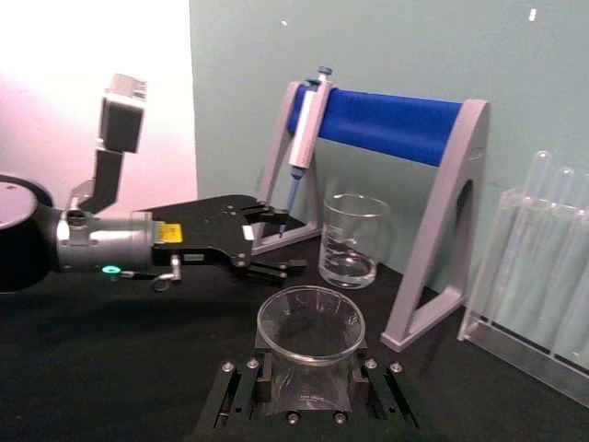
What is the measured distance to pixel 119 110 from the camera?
0.760 ft

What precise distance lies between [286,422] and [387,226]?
0.51 meters

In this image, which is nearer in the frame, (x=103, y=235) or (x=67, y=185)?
(x=103, y=235)

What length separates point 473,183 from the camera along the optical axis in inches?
15.50

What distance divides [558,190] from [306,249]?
37.3 centimetres

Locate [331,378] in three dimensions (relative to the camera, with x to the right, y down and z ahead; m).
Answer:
(0.016, 0.064, 0.148)

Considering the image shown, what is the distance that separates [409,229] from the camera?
21.88 inches

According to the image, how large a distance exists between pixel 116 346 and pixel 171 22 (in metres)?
0.80

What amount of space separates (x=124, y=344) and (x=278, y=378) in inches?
11.89

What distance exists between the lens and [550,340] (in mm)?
426

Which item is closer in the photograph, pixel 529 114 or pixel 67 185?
pixel 529 114

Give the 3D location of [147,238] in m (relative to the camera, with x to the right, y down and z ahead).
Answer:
(-0.129, 0.016, 0.324)

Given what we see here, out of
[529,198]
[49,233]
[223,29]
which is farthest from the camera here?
[223,29]

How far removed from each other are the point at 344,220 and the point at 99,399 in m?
0.33

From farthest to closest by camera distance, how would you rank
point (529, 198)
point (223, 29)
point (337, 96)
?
point (223, 29) > point (337, 96) > point (529, 198)

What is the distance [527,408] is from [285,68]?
629 millimetres

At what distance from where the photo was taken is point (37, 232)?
0.952ft

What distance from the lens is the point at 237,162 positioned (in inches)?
35.01

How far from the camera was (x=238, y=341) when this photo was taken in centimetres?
40.5

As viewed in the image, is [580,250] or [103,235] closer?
[103,235]

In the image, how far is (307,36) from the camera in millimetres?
627

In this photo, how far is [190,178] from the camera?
107.6 cm

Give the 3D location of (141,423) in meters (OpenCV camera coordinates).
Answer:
(-0.128, 0.171, 0.303)
